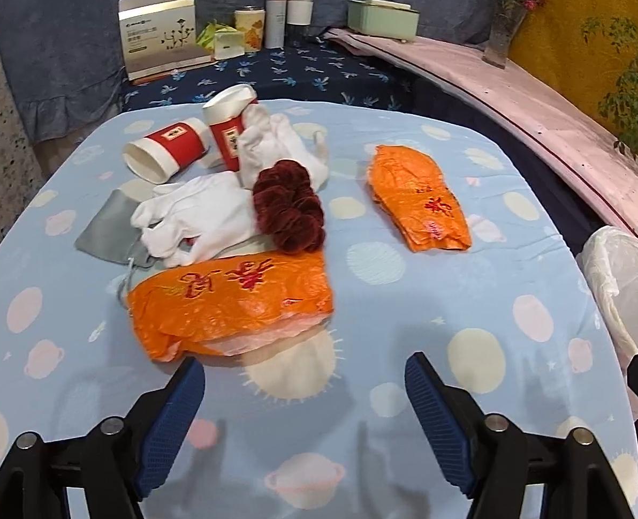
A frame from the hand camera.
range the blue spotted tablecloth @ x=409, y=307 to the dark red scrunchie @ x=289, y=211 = 11 centimetres.
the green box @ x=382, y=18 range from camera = 75 centimetres.
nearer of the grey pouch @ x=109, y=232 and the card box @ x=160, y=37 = The grey pouch.
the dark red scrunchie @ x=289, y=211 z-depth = 23 centimetres.
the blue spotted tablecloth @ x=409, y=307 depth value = 24 centimetres.
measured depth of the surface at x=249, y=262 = 23 centimetres.
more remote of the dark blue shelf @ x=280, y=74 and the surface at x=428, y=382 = The dark blue shelf @ x=280, y=74.
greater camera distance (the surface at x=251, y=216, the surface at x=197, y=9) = The surface at x=197, y=9.
